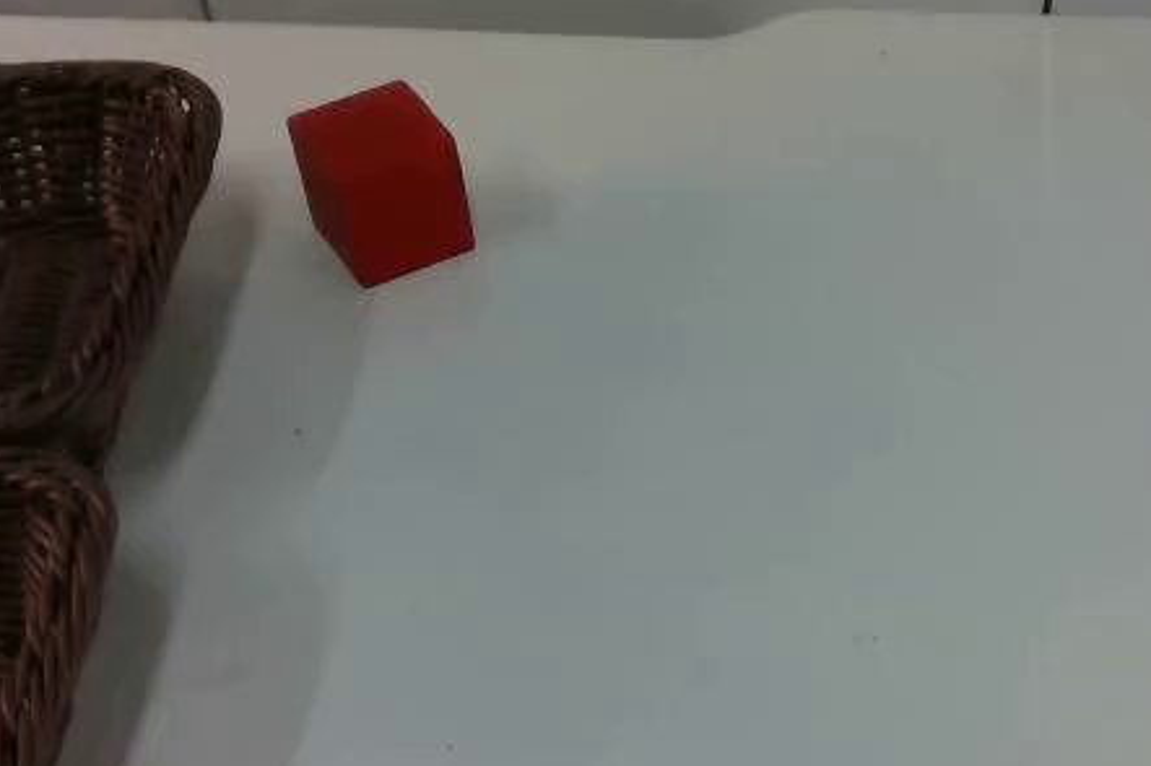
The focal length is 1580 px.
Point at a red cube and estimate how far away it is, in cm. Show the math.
Location: (380, 180)
Opposite edges: (355, 93), (414, 271)
Size in pixels = sqrt((414 - 355)^2 + (271 - 93)^2) = 188 px
True size ≈ 6.8 cm
Depth = focal length * true size / size in pixels = 1580 * 6.8 / 188 = 57.1 cm
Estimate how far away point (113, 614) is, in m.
0.505
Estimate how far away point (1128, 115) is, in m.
0.677
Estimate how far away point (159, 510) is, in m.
0.535
